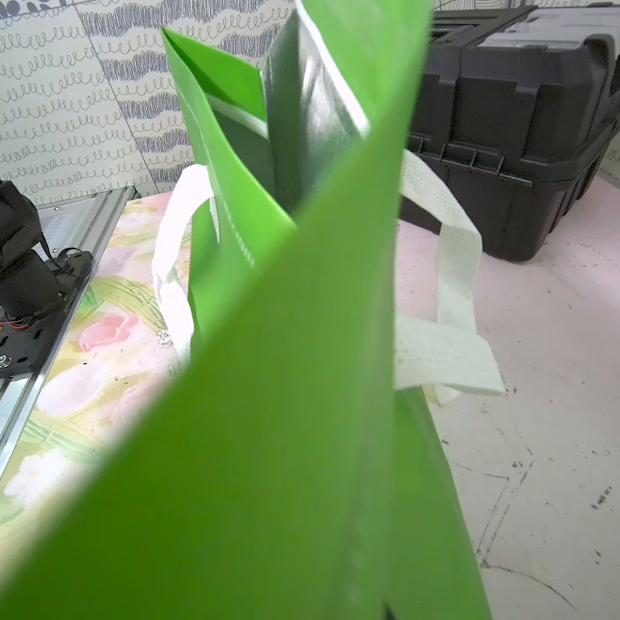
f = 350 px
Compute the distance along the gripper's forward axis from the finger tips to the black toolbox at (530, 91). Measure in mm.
255
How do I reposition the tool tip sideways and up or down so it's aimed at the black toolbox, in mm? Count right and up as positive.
[169, 105]
